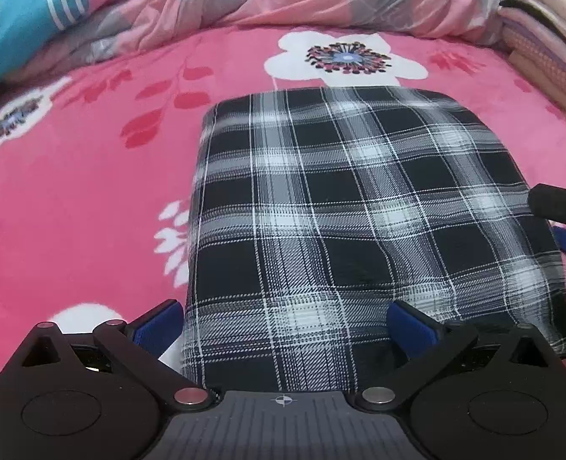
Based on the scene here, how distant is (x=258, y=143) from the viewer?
222 mm

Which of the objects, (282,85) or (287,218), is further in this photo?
(282,85)

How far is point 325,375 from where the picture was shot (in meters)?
0.121

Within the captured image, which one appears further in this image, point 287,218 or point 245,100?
point 245,100

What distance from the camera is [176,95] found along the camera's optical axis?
35.3 centimetres

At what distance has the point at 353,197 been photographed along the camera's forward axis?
0.592 ft

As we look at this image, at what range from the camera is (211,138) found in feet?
0.771

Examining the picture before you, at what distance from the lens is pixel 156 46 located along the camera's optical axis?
47.6 centimetres

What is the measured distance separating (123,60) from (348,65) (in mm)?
393

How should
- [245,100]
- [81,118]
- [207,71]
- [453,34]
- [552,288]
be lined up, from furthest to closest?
[453,34] → [207,71] → [81,118] → [245,100] → [552,288]

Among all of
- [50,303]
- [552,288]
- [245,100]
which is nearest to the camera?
[552,288]

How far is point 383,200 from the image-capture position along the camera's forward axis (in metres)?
0.178

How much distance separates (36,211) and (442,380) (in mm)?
322

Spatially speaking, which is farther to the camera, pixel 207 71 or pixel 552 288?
pixel 207 71

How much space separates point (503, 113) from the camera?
315mm

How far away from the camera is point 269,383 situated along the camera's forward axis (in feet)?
0.396

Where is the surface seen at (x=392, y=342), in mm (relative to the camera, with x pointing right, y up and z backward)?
(47, -48, -125)

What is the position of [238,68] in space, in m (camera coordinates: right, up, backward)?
(-0.062, 0.224, -0.399)

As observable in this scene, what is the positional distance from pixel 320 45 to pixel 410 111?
0.307 metres

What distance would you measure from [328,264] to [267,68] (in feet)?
1.123

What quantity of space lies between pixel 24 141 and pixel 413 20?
0.681 m

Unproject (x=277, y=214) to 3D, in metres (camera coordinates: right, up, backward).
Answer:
(-0.003, 0.008, -0.172)
